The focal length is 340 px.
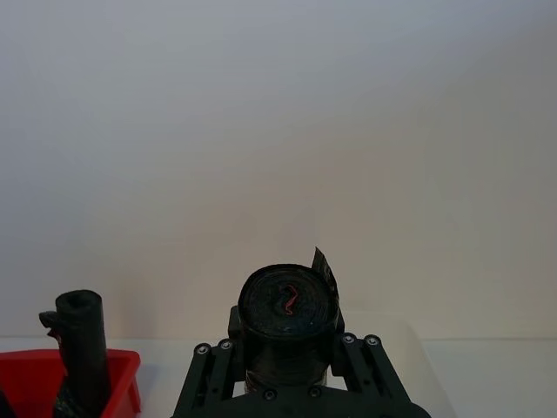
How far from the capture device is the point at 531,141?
358 mm

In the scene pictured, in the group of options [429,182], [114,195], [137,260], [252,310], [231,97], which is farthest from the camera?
[137,260]

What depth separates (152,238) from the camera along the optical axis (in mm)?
441

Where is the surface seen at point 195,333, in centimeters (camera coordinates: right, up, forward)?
(-12.2, -18.4, 50.9)

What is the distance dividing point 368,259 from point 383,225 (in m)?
0.053

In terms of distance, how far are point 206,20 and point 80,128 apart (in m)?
0.186

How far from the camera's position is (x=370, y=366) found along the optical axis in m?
0.134

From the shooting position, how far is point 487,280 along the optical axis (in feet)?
1.449

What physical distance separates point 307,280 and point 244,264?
1.022 ft

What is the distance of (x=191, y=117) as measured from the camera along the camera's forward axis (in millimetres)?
372

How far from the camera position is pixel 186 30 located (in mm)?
335

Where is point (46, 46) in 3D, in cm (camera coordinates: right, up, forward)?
(-23.7, 16.7, 34.9)

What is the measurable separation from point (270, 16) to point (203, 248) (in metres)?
0.278

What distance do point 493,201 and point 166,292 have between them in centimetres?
43.2

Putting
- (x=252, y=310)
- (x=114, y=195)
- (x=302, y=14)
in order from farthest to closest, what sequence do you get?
(x=114, y=195) → (x=302, y=14) → (x=252, y=310)

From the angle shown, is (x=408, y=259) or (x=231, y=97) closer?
(x=231, y=97)

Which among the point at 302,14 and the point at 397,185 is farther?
the point at 397,185

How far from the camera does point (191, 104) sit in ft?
1.198

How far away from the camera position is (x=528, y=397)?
40.9 cm

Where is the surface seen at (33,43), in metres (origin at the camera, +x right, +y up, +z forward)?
(-0.249, 0.171, 0.348)

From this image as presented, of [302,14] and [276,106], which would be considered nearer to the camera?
[302,14]

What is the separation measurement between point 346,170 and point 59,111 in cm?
32.6

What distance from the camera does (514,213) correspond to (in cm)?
39.6
